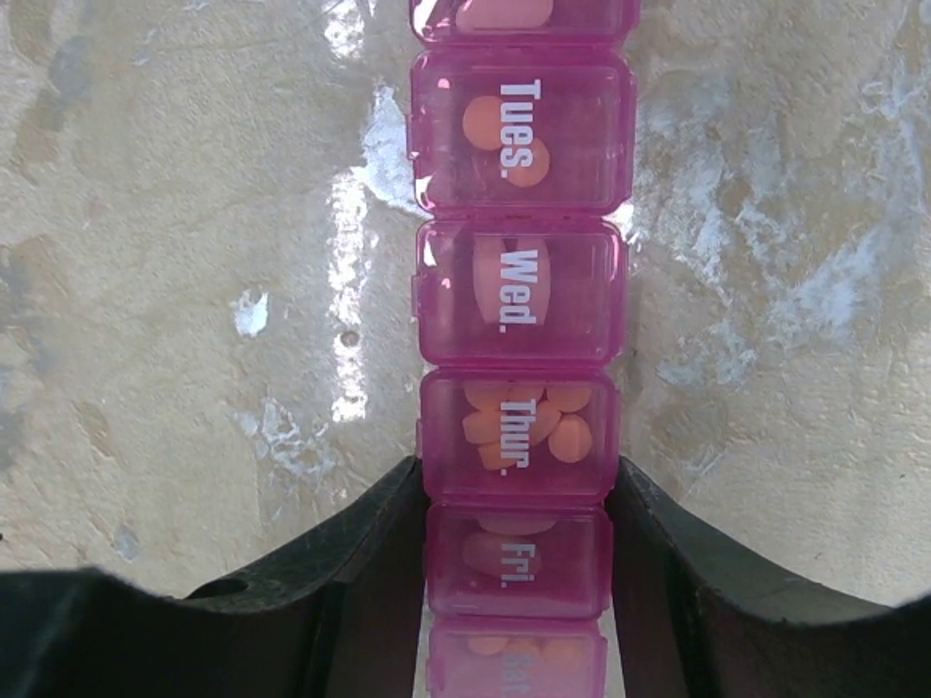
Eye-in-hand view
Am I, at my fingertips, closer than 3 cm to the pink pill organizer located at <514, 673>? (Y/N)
N
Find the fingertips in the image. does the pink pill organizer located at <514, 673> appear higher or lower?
lower
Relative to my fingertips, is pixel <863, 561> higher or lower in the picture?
lower
